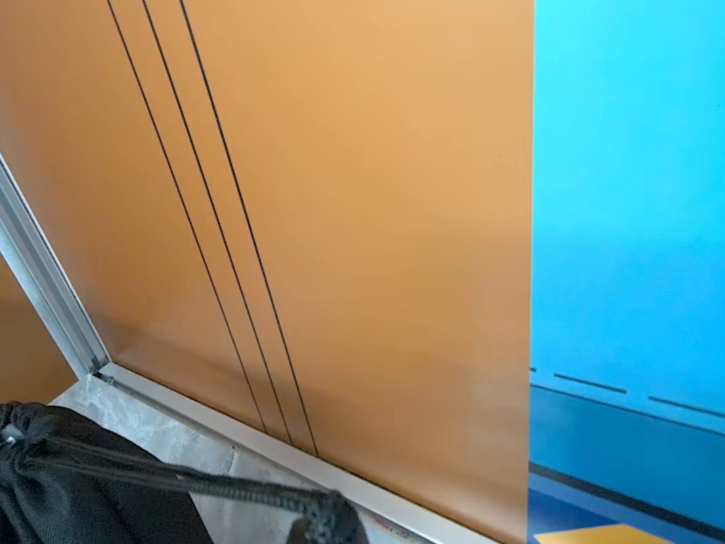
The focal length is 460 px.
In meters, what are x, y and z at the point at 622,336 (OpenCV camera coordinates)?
(0.128, 0.030, 0.237)

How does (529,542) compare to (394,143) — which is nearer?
(394,143)

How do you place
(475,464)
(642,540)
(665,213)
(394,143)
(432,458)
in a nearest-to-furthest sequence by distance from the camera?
(665,213)
(394,143)
(642,540)
(475,464)
(432,458)

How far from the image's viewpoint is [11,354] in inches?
22.52

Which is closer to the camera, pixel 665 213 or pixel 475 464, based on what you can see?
pixel 665 213

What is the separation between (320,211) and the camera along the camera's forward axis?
0.976 ft

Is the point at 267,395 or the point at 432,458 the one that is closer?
the point at 432,458

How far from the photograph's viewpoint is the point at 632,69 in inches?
7.25

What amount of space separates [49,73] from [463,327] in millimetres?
399

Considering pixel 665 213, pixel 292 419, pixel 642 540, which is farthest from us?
pixel 292 419

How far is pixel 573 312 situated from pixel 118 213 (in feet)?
1.331

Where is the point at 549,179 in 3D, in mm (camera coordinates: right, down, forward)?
(85, -39, 218)

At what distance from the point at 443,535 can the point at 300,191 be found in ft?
0.903

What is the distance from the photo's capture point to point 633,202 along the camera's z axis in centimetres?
20.6

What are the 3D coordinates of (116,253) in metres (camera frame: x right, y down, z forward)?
(-0.273, -0.019, 0.480)

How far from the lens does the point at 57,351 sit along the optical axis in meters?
0.621

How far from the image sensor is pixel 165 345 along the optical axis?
0.532 m

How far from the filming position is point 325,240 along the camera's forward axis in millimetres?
307

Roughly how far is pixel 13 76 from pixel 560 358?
518mm

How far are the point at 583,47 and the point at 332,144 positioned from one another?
13.2 cm

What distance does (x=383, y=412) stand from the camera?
0.370 meters

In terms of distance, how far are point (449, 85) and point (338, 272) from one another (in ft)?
0.459

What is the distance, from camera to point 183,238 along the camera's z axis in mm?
397
